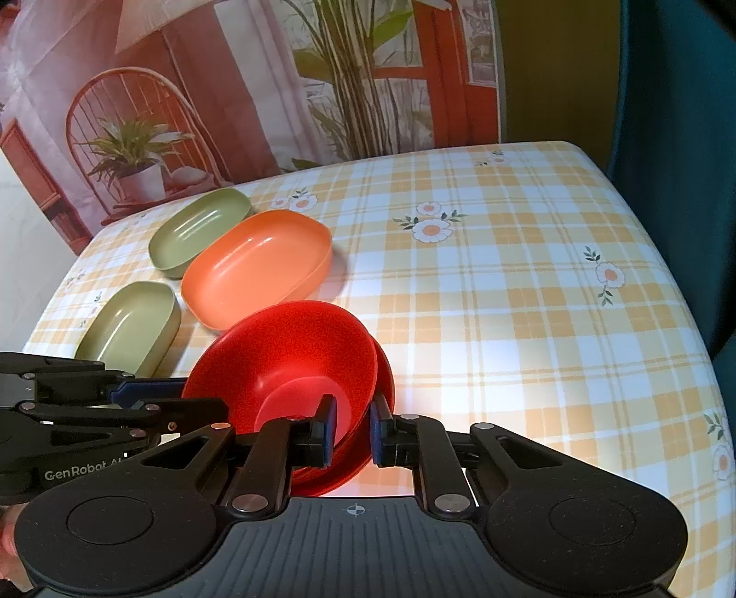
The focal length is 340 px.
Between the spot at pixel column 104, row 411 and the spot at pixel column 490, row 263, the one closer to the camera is the spot at pixel column 104, row 411.
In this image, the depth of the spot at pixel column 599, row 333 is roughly 216mm.
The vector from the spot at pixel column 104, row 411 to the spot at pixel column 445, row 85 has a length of 543mm.
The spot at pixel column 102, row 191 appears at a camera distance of 657mm.
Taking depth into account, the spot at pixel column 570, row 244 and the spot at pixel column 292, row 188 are 364mm apart.
